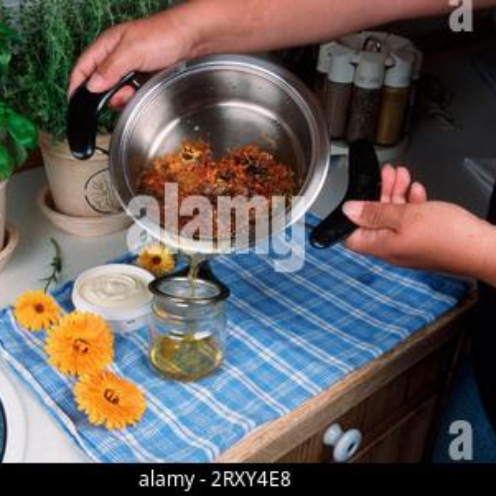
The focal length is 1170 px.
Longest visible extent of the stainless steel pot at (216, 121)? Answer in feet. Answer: Roughly 1.1 feet.
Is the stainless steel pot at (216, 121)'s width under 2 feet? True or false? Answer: true
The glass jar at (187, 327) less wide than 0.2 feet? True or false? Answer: false
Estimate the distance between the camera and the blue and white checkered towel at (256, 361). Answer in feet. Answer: Roughly 3.9 feet.
